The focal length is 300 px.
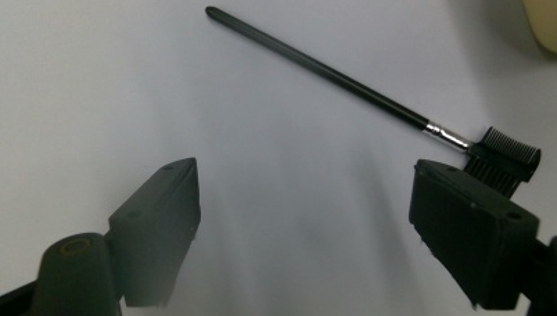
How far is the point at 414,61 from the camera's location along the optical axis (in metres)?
0.135

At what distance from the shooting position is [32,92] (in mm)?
155

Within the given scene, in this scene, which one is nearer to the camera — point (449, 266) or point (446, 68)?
point (449, 266)

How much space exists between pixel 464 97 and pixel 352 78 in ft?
0.166

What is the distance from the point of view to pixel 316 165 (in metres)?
0.142

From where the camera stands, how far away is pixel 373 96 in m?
0.136

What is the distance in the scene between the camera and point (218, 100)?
146mm

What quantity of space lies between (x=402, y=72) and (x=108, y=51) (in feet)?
0.469

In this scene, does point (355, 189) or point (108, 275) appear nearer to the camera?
point (108, 275)

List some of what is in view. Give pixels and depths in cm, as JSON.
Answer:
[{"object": "brush", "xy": [331, 75], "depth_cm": 13.7}]

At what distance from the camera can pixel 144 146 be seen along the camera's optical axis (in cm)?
15.1

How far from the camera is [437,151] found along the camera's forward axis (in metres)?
0.136

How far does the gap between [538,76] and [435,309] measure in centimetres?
11.4

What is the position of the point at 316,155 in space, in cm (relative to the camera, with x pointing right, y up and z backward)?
(1.8, 0.1, -14.2)

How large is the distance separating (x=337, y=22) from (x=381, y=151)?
6.3 cm

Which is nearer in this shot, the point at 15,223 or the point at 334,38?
the point at 334,38

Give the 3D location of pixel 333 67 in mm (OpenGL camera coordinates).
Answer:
(25, 42, -139)

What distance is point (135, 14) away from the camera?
0.148 m
